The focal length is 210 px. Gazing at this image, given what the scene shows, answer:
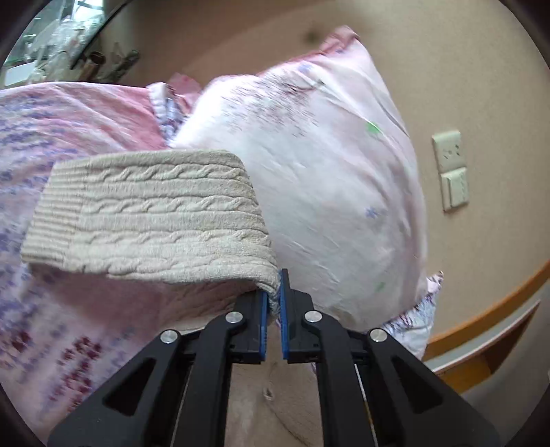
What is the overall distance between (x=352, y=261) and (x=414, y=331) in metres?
0.388

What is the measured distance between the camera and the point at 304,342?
0.222ft

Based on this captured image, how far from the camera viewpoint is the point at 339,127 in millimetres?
246

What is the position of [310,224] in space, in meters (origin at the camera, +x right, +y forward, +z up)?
(0.046, 0.261, 0.001)

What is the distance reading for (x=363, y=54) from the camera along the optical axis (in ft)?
0.793

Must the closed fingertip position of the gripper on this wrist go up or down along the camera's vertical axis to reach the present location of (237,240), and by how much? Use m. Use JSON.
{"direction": "up", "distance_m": 0.027}

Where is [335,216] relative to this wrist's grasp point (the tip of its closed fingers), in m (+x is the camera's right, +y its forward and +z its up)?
(0.078, 0.129, 0.046)

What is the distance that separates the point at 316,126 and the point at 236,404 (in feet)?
1.202

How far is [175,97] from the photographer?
277mm

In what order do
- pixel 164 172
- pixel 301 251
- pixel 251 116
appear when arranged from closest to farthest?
1. pixel 164 172
2. pixel 251 116
3. pixel 301 251

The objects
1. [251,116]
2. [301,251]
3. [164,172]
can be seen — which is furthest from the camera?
[301,251]

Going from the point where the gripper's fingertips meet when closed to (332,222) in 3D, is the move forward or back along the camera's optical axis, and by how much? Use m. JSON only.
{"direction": "forward", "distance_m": 0.131}

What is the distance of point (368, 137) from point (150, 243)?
0.273 metres

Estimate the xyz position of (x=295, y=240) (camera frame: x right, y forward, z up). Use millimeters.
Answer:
(27, 267, -20)

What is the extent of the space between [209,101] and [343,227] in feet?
0.832

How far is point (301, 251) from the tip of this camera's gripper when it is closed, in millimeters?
147

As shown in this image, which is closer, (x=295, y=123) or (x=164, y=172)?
(x=164, y=172)

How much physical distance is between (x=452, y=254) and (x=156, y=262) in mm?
616

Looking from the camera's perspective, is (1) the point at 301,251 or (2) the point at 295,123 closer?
(2) the point at 295,123

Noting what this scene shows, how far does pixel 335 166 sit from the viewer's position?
24.9cm

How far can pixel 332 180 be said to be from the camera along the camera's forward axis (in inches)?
9.89

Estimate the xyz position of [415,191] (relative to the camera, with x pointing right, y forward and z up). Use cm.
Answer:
(21.4, 26.4, 5.0)

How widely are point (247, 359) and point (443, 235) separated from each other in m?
0.537

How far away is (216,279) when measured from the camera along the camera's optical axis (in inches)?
3.41

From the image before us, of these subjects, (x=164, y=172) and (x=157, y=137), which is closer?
(x=164, y=172)

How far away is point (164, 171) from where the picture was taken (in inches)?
3.72

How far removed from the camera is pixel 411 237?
0.290 metres
